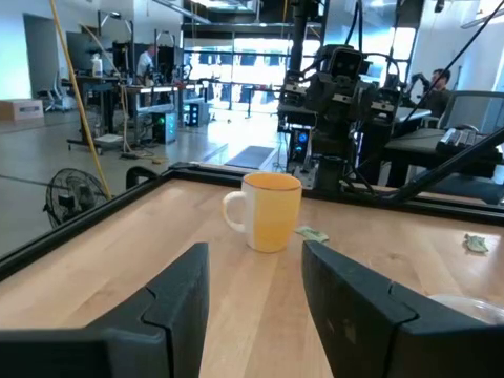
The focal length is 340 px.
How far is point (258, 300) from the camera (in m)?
0.392
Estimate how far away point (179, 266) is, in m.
0.086
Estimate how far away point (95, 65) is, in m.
4.403
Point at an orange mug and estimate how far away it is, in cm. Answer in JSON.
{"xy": [269, 211], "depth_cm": 47.0}
